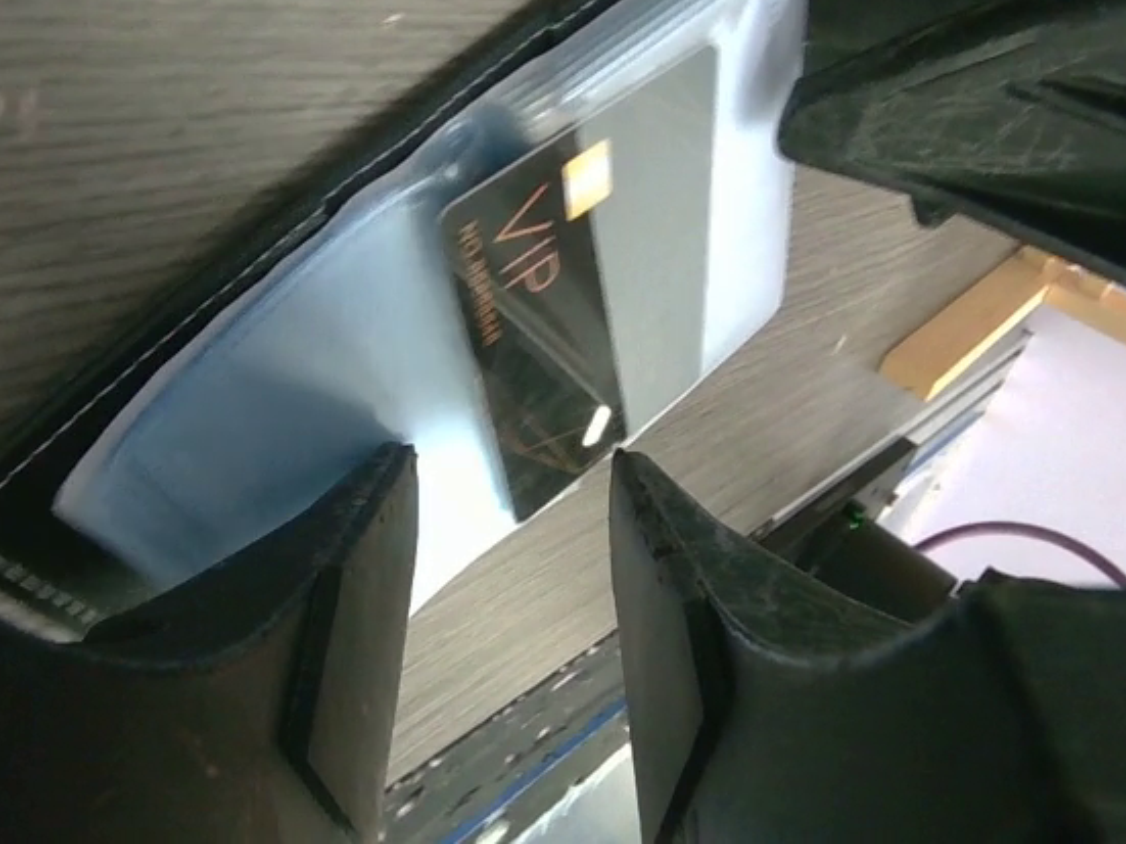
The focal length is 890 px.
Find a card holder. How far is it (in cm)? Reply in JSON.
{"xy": [309, 354], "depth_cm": 12.0}
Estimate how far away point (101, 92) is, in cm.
8.9
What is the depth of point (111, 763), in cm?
4.8
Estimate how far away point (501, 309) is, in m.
0.136
